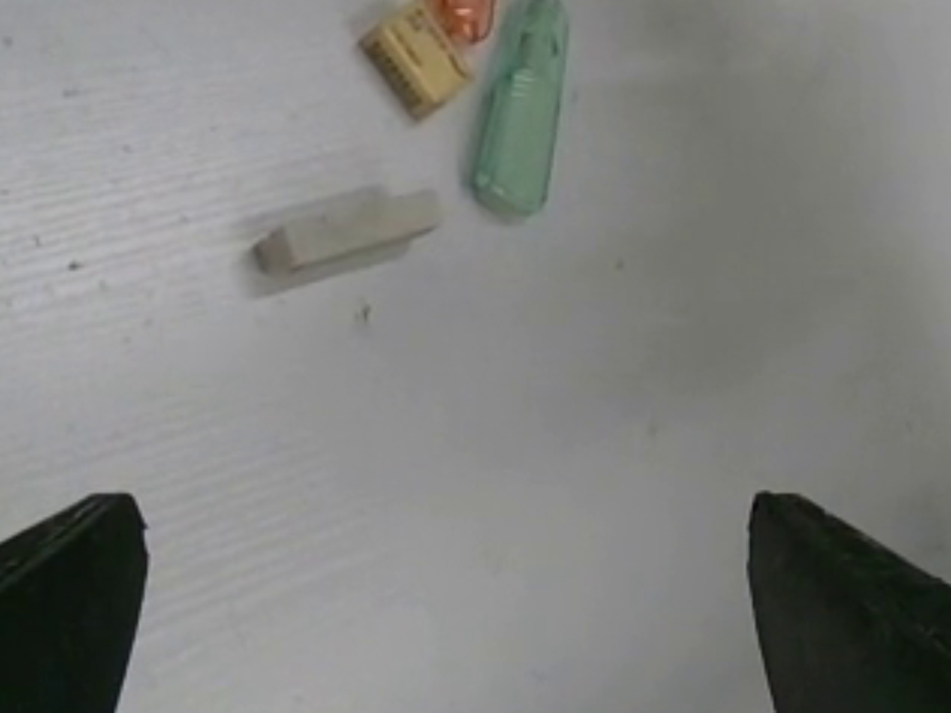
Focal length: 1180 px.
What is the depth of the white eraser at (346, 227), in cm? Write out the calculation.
Actual span ~ 5.7 cm
Endpoints: (258, 249), (436, 205)
Span in pixels = sqrt((436 - 258)**2 + (249 - 205)**2) = 183 px
Depth = focal length * actual span / span in pixels = 1180 * 5.7 / 183 = 36.8 cm
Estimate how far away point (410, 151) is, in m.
0.38
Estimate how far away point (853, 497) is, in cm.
48.0
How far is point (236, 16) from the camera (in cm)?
35.5
